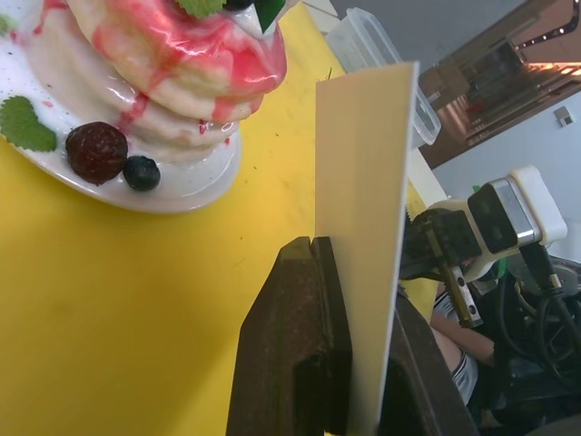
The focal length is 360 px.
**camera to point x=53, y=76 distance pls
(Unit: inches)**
Approx. 4.7 inches.

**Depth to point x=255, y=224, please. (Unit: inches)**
Approx. 7.8 inches.

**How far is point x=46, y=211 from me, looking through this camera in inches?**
Approx. 4.9 inches.

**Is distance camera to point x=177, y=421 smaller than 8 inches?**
Yes.

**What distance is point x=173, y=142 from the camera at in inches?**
Approx. 5.4 inches.

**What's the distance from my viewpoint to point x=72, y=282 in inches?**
Approx. 4.7 inches.

